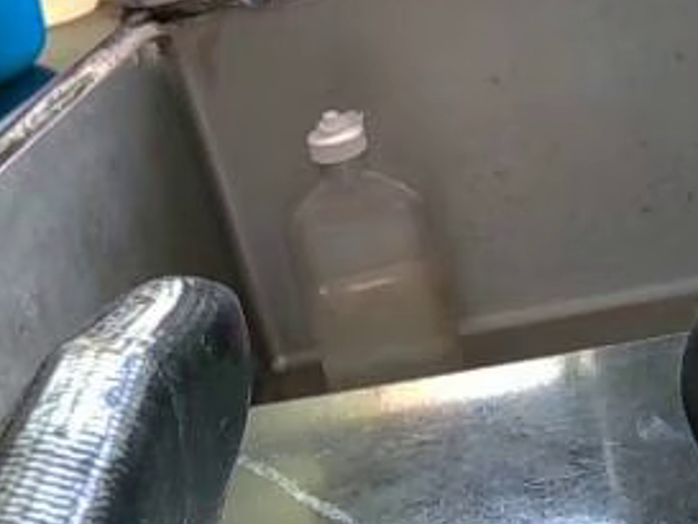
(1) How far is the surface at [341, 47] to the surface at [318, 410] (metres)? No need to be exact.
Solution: 0.42 m.
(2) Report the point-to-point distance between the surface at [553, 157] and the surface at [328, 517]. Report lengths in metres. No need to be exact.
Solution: 0.46 m.
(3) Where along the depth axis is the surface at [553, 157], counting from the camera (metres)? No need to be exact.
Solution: 0.56 m.
